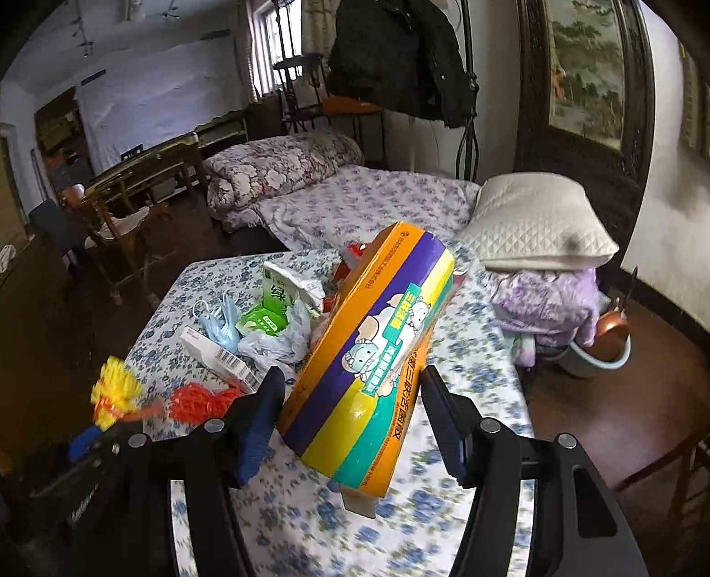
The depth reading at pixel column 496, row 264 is 517 mm.
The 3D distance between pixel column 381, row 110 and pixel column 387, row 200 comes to 824 mm.
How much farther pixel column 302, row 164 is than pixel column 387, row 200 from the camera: 190 mm.
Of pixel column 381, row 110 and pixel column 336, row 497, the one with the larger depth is pixel column 381, row 110.
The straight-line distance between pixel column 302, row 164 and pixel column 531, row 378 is 1302 mm.
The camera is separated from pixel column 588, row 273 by 476 mm.
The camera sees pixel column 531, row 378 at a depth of 525 mm.
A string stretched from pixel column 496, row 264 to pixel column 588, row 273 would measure 253 mm.
